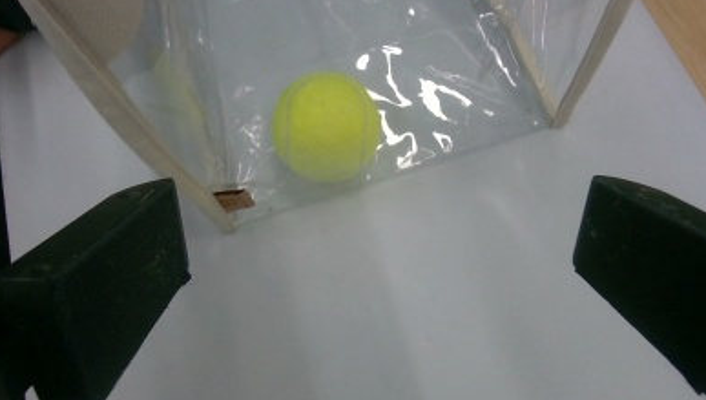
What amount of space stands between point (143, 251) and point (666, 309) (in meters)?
0.09

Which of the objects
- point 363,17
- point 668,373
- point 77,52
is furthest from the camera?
point 363,17

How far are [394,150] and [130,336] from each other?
23.1 centimetres

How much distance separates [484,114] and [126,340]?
27.1 cm

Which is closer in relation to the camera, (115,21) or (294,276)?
(115,21)

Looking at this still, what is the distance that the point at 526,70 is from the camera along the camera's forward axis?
29.5 centimetres

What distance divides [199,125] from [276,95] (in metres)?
0.06

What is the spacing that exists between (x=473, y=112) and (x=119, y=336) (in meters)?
0.27

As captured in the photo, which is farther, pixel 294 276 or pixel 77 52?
pixel 294 276

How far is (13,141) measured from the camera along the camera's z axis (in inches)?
11.50

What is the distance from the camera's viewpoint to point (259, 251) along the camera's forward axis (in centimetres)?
26.5

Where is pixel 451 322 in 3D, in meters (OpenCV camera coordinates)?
(0.062, 0.077, 0.251)

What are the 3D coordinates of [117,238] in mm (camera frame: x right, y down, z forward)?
(-39, 6, 65)

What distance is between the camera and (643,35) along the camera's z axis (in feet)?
0.99

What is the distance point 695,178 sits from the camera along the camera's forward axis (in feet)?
0.90

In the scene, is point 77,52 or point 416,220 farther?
point 416,220

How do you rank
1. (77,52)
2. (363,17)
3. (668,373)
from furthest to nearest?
(363,17) → (668,373) → (77,52)

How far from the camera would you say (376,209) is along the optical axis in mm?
271

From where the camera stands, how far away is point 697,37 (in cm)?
31.6

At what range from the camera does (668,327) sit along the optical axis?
69mm

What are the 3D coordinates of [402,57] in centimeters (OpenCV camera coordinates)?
(3.8, -10.9, 30.2)

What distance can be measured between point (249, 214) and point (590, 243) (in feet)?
0.73

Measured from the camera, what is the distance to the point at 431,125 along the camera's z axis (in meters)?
0.29
